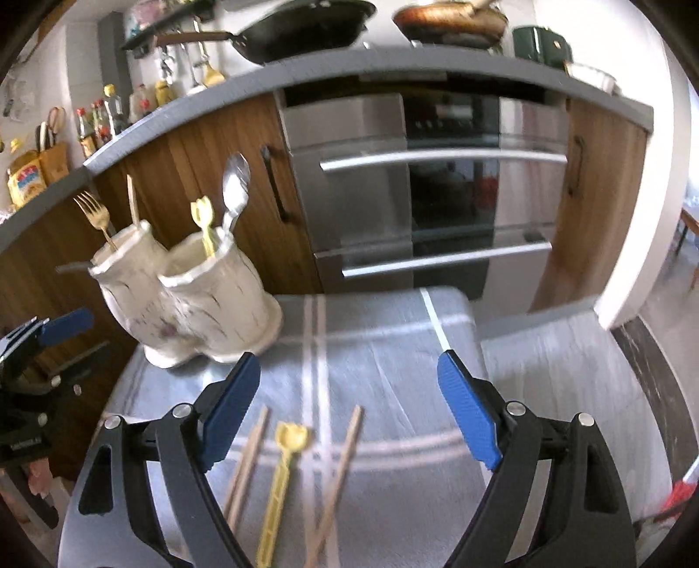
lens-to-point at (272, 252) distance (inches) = 21
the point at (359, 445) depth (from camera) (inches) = 7
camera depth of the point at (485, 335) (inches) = 30
